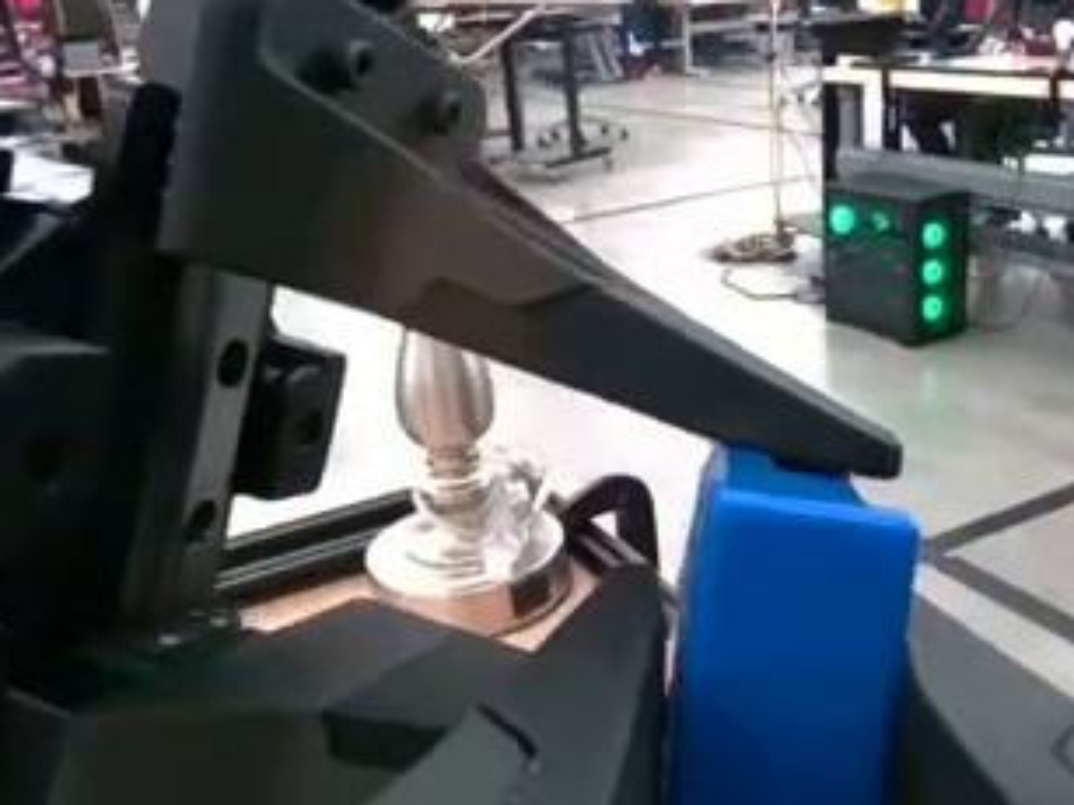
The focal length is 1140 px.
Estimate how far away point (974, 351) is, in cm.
361.7
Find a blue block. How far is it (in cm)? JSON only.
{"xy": [802, 558], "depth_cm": 8.5}
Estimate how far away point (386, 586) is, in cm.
69.4
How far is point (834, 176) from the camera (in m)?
3.98
